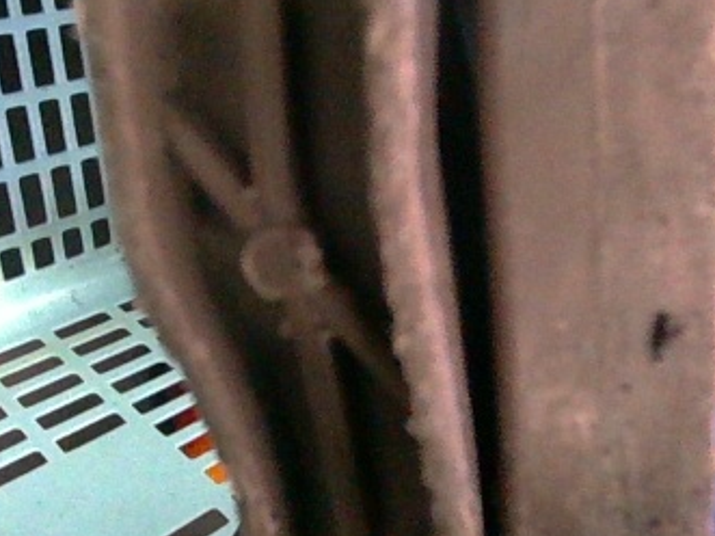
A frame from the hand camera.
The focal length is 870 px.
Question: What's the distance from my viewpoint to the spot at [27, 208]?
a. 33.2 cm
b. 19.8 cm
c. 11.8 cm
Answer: a.

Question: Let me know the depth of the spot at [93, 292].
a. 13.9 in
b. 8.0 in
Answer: a.

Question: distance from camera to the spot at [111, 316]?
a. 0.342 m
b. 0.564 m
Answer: a.

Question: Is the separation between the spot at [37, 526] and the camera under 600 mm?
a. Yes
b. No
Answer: a.

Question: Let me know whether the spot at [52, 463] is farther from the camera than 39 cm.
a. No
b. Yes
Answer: a.

